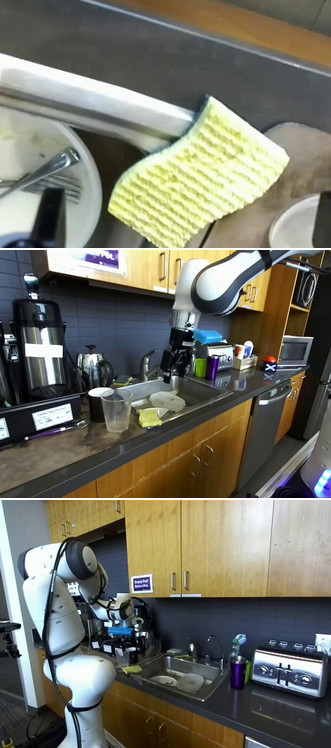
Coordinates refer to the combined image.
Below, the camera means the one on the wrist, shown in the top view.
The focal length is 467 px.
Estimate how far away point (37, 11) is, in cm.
28.4
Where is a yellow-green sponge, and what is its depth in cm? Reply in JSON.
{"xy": [202, 176], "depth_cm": 31.3}
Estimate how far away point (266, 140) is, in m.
0.306
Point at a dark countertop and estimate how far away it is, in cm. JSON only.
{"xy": [144, 57], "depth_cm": 29.8}
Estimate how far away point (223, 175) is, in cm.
31.0
